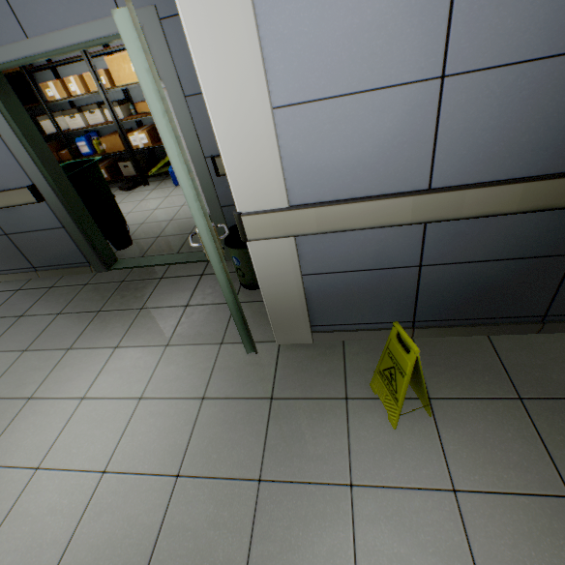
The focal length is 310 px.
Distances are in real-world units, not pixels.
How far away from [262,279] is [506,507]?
1.71 meters

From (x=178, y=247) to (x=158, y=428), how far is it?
250 centimetres

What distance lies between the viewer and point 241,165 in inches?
62.7

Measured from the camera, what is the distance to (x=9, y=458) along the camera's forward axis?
2098 mm

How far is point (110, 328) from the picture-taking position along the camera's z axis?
2.99 meters

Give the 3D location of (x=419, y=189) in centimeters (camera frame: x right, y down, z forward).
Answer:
(70, -48, 160)

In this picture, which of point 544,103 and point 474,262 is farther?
point 474,262

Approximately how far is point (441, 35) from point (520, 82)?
39 cm

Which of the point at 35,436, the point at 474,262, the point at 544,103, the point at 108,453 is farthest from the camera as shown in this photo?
the point at 35,436

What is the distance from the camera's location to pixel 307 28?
49.3 inches

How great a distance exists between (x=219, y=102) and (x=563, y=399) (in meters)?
2.43

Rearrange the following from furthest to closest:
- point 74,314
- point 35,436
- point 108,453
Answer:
1. point 74,314
2. point 35,436
3. point 108,453

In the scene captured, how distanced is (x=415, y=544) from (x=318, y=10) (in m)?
2.30

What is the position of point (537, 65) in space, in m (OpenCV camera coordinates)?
(1.01, -0.86, 1.25)

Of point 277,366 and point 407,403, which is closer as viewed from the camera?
point 407,403

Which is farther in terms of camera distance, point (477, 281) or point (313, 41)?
point (477, 281)

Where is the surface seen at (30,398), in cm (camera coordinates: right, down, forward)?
(-203, 93, 248)

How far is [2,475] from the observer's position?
2.01 metres

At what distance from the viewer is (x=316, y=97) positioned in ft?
4.58

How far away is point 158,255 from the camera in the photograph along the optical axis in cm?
391

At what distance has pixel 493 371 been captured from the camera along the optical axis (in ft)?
6.43

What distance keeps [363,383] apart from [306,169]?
1399mm

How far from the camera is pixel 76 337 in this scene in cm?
298
